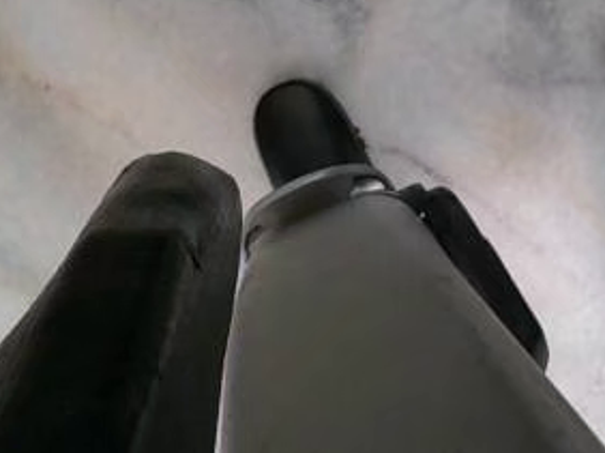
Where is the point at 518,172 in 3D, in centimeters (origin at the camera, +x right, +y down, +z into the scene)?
(16.0, -3.9, 63.1)

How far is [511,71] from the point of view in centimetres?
61.6

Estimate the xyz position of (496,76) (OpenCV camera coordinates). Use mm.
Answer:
(142, -109, 617)

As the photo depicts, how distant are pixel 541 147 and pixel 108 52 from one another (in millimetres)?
321

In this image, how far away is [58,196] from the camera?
64.9 centimetres

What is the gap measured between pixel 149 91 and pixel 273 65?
0.299 ft

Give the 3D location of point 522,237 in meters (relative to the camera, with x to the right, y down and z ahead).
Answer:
(0.165, 0.008, 0.642)

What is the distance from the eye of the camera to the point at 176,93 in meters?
0.628

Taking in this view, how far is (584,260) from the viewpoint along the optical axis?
64.4 centimetres

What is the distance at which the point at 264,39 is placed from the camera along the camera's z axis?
0.617 metres

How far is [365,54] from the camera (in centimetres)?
61.7

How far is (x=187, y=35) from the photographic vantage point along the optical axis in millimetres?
619

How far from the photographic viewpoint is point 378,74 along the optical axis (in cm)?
61.9

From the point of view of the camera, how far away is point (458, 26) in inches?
24.02
